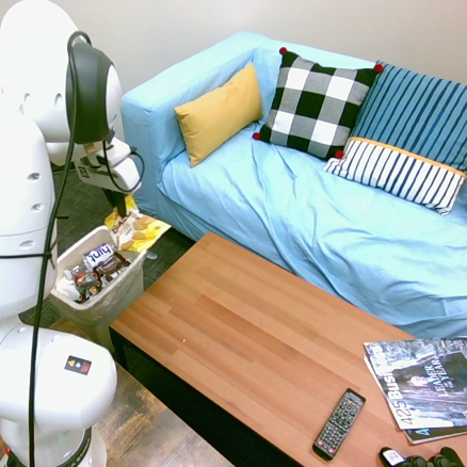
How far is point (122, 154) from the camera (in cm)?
92.2
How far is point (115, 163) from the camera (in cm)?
92.5
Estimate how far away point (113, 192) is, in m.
1.021
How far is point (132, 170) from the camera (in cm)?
94.4
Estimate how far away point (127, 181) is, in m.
0.939
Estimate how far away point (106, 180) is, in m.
0.993
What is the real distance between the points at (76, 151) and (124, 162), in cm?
13.0
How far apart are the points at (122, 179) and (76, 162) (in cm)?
17.0
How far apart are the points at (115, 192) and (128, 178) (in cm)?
9.5
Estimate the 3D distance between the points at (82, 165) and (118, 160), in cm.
14.8
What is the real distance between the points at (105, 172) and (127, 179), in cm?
7.3
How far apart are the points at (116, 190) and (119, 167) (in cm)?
10.6
